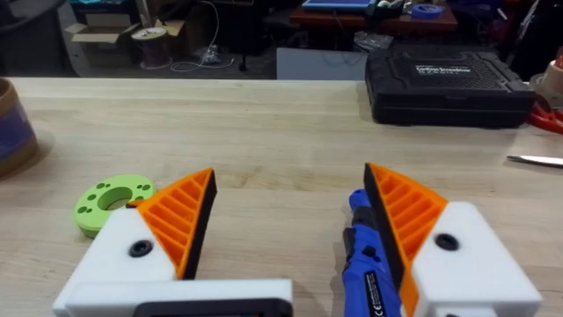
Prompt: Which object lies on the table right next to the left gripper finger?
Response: A green ring with holes

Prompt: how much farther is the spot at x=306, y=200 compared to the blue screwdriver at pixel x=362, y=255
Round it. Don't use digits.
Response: Eleven centimetres.

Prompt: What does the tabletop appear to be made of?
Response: Light-coloured wood

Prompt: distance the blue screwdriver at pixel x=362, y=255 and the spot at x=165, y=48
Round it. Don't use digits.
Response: Three hundred fifteen centimetres.

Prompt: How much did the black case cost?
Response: Can't tell from the photo

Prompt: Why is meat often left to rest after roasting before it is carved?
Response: Resting helps the meat keep more of its juices when it is cut.

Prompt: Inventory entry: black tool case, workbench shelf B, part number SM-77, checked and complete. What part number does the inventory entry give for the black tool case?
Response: The part number given is SM-77.

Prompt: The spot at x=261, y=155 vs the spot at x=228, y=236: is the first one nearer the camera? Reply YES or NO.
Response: NO.

